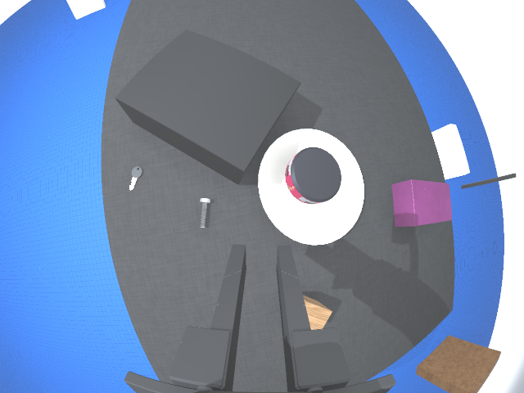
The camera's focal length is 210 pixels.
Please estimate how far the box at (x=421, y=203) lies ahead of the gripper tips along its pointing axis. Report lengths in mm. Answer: 159
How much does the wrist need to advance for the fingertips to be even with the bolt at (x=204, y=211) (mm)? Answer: 125
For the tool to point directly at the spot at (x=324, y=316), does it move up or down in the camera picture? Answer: down
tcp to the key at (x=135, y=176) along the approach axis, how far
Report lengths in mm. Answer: 128
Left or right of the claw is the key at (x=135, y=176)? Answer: left
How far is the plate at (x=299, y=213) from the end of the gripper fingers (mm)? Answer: 167
